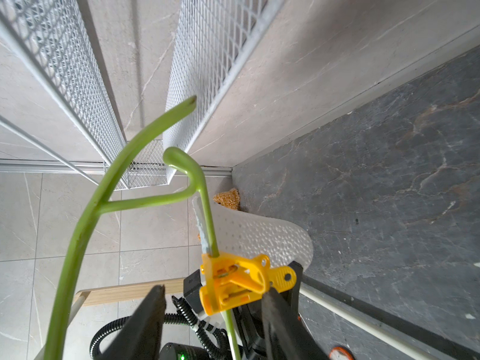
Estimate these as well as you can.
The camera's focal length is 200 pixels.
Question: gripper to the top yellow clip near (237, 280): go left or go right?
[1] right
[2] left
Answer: [1] right

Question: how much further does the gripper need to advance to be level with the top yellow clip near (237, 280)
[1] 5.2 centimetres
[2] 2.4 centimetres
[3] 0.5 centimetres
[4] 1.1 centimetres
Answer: [2] 2.4 centimetres

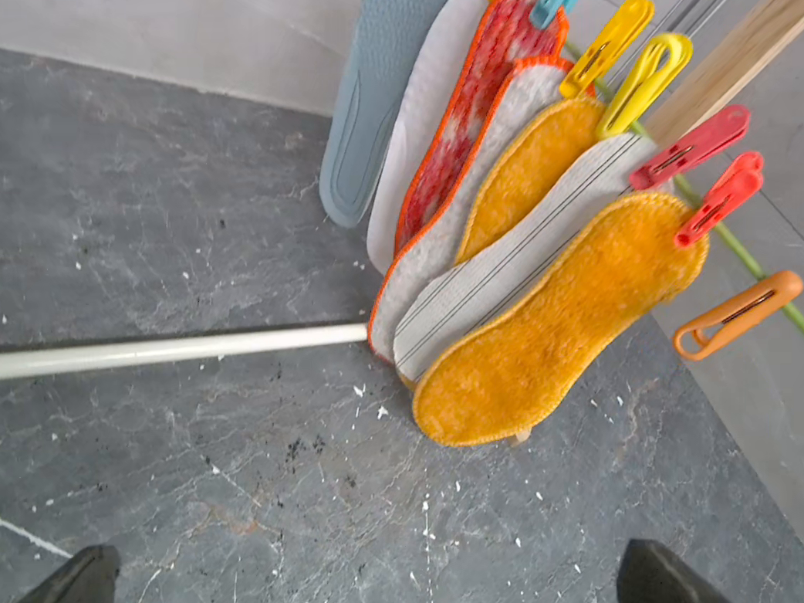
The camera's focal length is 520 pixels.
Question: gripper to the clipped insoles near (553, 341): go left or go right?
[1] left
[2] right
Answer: [2] right

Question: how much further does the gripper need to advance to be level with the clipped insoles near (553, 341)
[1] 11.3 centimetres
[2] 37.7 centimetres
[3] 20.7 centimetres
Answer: [3] 20.7 centimetres

